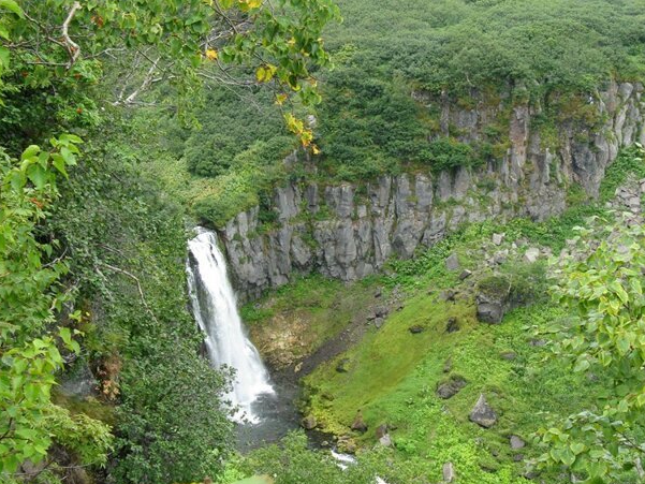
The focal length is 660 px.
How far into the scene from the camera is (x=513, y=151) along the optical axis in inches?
1444

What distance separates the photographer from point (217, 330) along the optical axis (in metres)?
28.8

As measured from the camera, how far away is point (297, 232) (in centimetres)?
3535

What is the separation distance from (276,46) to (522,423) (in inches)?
824

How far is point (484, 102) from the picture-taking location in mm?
37203

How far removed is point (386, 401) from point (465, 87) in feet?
63.7

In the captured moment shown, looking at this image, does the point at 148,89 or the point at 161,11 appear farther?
the point at 148,89

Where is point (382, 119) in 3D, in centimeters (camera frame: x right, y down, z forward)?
(339, -689, 3712)

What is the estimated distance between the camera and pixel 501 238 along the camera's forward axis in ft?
115

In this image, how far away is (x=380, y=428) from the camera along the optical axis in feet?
82.3

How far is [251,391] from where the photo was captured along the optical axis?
29122 millimetres

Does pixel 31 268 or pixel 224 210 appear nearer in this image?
pixel 31 268

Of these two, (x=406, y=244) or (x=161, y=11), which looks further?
(x=406, y=244)

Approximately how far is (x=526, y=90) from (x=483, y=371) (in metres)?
18.1

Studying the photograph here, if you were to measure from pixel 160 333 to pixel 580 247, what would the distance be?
329 inches

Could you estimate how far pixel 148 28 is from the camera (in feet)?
18.7

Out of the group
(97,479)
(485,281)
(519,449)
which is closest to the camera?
(97,479)

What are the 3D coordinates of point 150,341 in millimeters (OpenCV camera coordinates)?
(-3158, 1840, 12253)

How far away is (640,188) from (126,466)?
35.3 m

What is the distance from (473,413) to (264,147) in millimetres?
18474

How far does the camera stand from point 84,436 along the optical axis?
8696 mm

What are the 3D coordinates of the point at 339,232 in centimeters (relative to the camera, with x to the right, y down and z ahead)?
(94, -52, 3565)

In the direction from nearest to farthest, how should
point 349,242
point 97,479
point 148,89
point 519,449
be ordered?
point 97,479, point 148,89, point 519,449, point 349,242
